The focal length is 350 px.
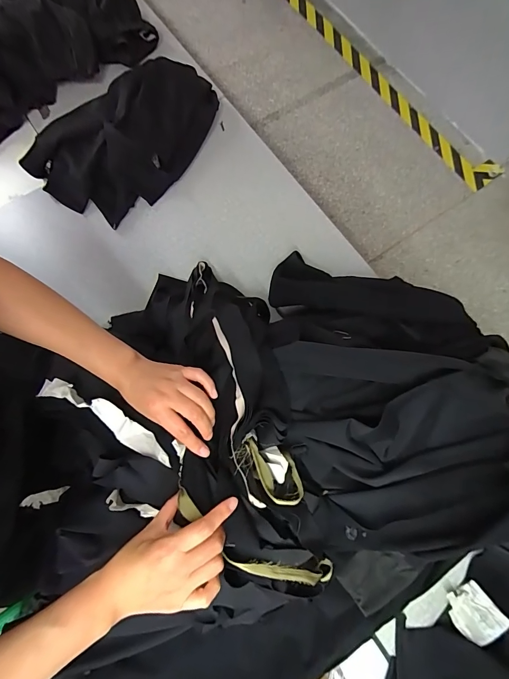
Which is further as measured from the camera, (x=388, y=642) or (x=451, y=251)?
(x=451, y=251)

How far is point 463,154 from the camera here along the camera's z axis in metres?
1.681

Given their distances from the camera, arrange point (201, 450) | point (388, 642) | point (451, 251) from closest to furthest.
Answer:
point (201, 450) → point (388, 642) → point (451, 251)

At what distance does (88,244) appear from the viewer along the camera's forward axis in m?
0.688

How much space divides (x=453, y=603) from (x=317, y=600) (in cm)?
21.5

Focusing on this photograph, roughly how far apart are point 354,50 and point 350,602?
2.314 metres

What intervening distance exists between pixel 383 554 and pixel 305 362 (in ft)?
1.036

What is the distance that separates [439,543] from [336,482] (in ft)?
0.562

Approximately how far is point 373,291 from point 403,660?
1.834 feet

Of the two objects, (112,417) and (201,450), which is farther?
(112,417)

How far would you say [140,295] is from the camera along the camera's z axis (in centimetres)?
66.6

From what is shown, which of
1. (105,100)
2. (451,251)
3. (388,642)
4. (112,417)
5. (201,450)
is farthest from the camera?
(451,251)

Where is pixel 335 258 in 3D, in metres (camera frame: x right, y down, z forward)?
(0.165, -0.166, 0.721)

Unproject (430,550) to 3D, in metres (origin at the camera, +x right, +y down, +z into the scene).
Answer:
(0.242, 0.290, 0.484)

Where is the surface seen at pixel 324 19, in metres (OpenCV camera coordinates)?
(0.370, -1.678, 1.846)

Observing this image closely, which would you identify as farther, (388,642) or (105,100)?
(105,100)

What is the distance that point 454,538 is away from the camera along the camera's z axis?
48.9 centimetres

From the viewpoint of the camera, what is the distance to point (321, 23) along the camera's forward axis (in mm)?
1815

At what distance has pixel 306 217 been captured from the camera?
0.733 meters

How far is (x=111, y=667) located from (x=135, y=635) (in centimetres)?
4.7

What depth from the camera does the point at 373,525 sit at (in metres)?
0.461

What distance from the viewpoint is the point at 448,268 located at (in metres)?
1.558

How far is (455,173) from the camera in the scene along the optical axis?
1.685 meters
